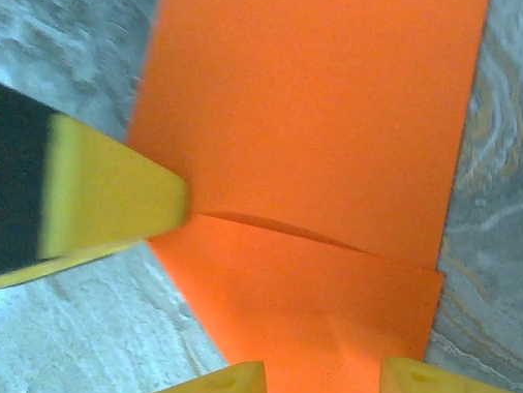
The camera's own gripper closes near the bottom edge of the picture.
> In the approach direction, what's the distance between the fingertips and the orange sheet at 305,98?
6.2 cm
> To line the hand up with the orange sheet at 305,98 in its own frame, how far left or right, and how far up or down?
left: 0.5 cm / up: 5.4 cm
